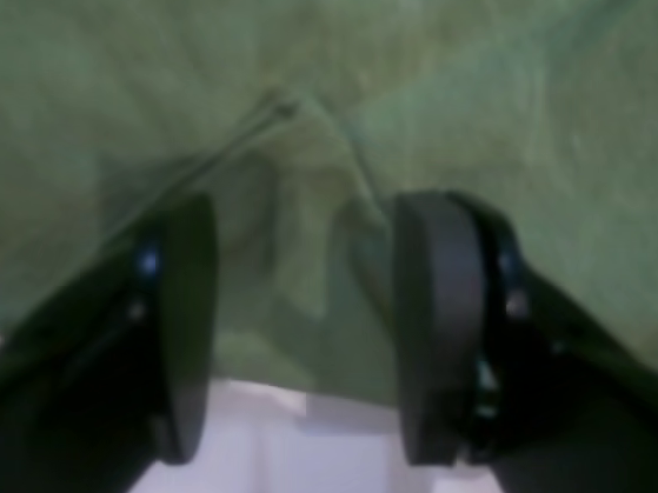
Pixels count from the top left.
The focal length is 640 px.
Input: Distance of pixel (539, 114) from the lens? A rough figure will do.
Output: 14 centimetres, roughly.
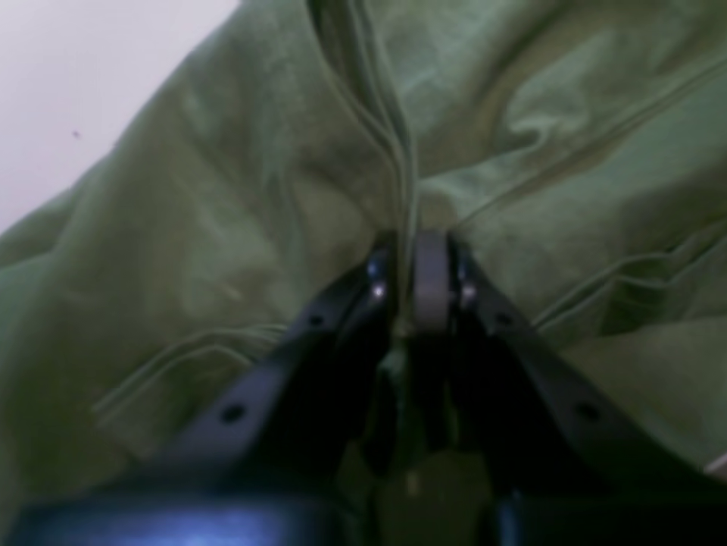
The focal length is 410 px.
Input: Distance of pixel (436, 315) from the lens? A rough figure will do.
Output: 9 centimetres, roughly.
